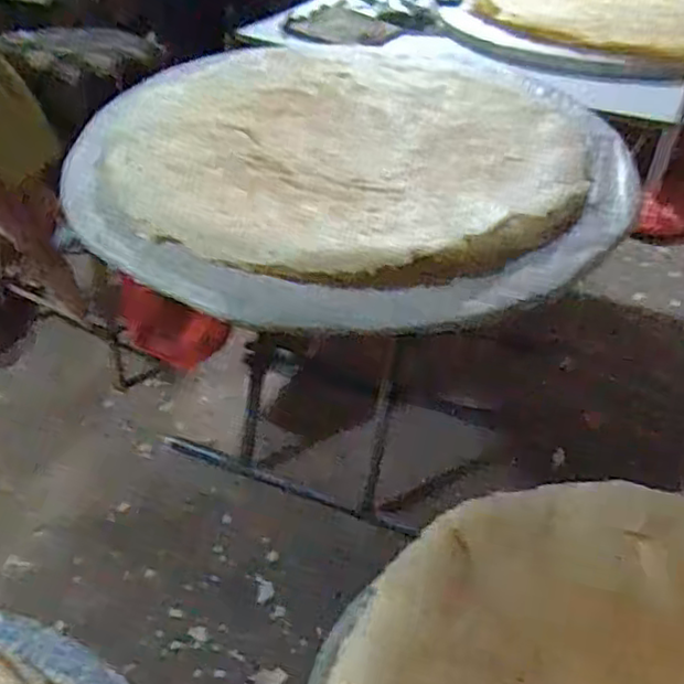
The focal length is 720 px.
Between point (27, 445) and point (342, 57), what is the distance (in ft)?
3.602

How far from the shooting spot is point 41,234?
4.780ft

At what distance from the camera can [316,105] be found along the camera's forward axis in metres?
1.037

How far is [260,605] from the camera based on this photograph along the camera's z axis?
1.190m

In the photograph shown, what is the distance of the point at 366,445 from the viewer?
1391 millimetres

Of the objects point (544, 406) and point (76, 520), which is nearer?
point (76, 520)

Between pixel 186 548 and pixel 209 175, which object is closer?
pixel 209 175

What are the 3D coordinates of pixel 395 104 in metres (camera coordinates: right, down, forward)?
(0.078, -0.348, 1.056)

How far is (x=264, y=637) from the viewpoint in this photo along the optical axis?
115.0 cm

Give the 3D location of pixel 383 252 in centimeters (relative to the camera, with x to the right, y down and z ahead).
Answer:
(4.4, -9.6, 76.8)

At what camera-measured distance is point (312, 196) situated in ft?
2.747

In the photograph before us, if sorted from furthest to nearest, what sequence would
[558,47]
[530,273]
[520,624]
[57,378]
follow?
[57,378] → [558,47] → [530,273] → [520,624]

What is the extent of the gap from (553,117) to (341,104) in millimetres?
306

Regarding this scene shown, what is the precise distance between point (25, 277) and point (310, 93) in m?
0.842

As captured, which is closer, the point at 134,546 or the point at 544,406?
the point at 134,546

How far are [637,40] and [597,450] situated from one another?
33.40 inches

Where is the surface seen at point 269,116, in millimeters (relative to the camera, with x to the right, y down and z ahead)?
(-101, -315, 1009)

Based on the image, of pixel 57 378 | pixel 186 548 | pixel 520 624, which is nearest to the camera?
pixel 520 624

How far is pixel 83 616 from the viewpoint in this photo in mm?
1191

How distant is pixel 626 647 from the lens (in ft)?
2.143

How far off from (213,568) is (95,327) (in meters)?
0.626

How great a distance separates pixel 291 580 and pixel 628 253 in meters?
1.538

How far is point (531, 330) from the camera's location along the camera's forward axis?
4.935 feet
